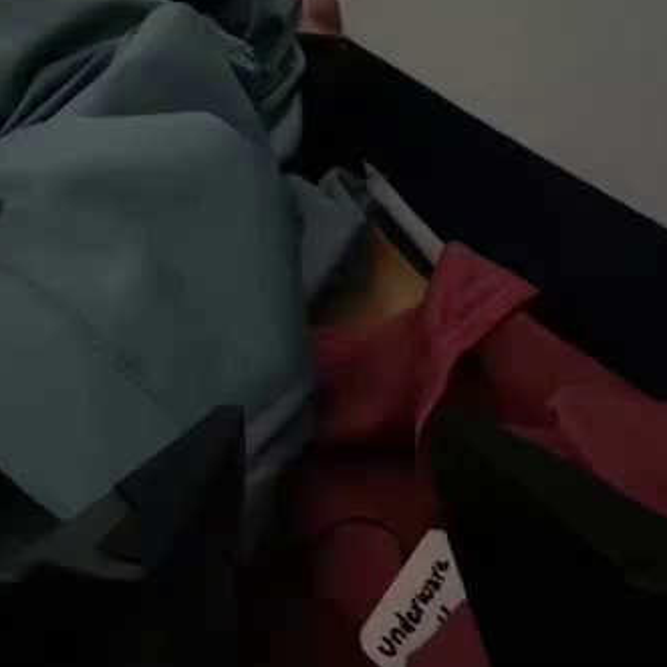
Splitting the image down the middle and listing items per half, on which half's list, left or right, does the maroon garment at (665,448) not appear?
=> left
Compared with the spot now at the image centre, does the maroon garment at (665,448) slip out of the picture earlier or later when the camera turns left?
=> earlier
